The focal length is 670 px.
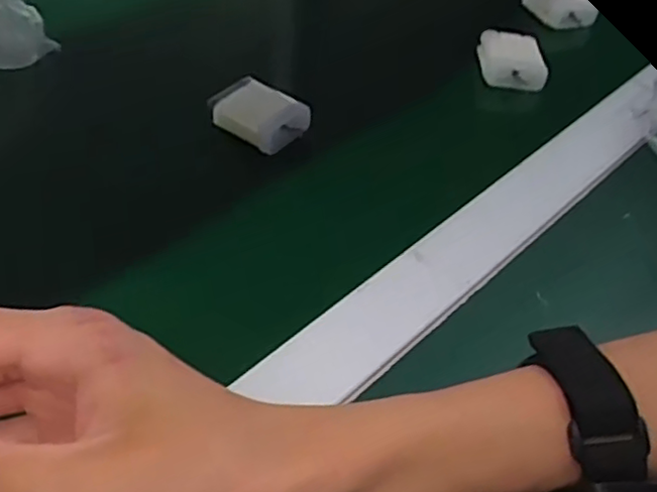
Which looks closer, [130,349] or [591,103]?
[130,349]

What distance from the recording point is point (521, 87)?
17.96 inches

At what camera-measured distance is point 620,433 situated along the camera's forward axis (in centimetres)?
23.8

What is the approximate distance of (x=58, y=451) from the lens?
203 mm

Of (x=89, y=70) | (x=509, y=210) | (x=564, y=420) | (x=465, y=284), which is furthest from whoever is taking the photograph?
(x=89, y=70)

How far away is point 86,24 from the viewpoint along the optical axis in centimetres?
68.6

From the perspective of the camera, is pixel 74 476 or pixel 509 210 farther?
pixel 509 210

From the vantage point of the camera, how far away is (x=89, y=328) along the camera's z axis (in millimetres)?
210

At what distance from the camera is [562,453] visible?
0.235 metres

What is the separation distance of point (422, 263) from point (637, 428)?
14.2 centimetres

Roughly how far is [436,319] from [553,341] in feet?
0.270

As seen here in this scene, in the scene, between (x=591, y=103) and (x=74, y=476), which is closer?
(x=74, y=476)

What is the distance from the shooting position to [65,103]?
0.684 metres

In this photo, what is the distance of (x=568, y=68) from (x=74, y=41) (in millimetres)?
479

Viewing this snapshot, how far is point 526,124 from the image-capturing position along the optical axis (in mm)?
440

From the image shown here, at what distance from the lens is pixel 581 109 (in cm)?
45.6

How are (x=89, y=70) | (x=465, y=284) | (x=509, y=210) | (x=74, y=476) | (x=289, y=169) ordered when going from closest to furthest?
(x=74, y=476), (x=465, y=284), (x=509, y=210), (x=289, y=169), (x=89, y=70)

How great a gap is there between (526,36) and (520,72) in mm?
39

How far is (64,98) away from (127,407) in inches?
22.11

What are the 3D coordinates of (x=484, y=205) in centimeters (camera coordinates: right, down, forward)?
(8.9, -2.3, 38.3)

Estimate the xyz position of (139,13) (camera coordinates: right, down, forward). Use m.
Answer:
(-0.191, -0.235, 0.681)

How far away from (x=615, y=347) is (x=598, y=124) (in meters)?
0.155

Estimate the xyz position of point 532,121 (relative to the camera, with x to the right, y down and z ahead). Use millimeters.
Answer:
(134, -82, 442)
